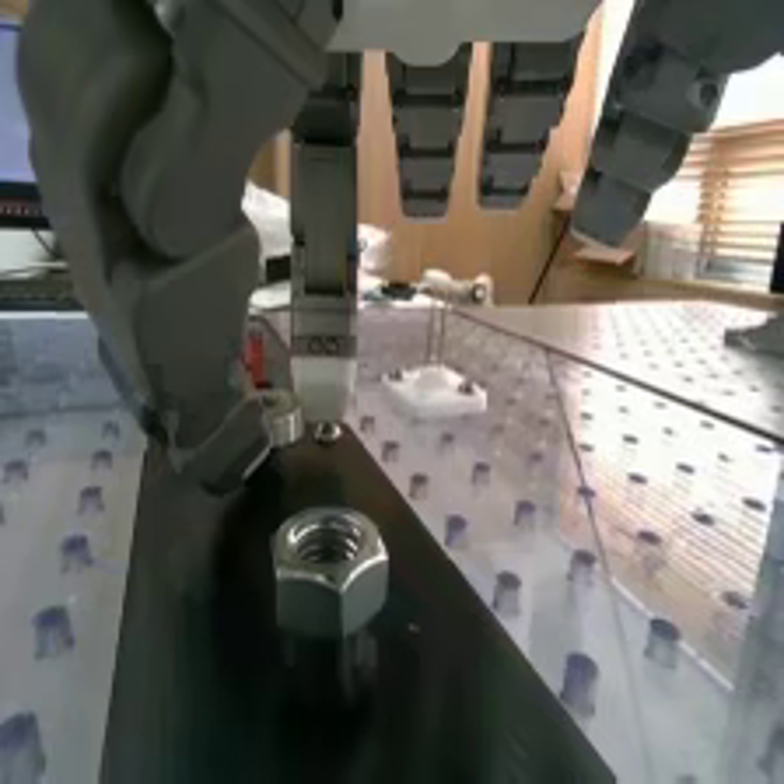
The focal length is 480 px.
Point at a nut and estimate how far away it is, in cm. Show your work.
Position in the image: (334, 600)
Endpoints: (278, 574), (386, 574)
Size in pixels = 386 - 278 = 108 px
Actual size ≈ 1.7 cm
Distance = focal length * actual size / size in pixels = 480 * 1.7 / 108 = 7.6 cm
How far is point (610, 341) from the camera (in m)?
0.38
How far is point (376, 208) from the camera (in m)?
2.58
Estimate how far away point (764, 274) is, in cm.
235.2
